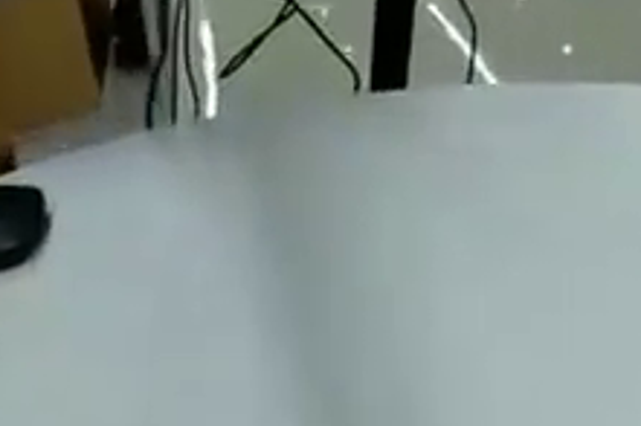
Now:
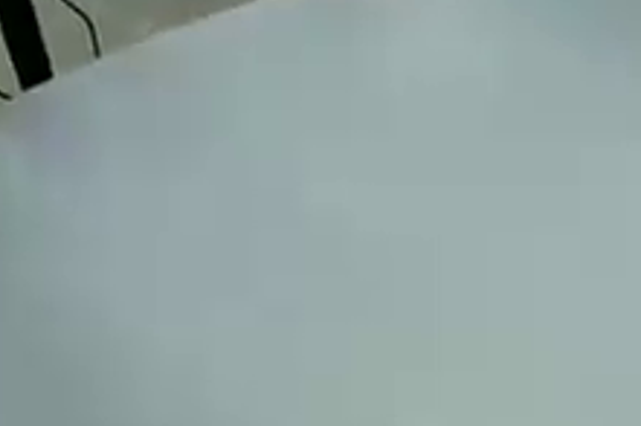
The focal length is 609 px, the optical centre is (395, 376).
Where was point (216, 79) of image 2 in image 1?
[620, 187]
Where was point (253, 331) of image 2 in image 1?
out of view
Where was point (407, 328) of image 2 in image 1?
out of view
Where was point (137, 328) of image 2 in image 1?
out of view
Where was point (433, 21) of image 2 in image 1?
out of view
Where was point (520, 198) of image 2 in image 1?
out of view
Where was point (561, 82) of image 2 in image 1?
out of view
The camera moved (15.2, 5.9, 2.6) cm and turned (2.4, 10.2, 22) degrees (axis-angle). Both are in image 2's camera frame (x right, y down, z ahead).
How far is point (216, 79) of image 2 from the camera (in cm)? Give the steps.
In image 1: (620, 187)
Lens distortion: too large to triangulate
Depth ~ 36.9 cm
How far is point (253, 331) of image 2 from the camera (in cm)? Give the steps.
In image 1: out of view, so can't triangulate
Depth ~ 23.4 cm
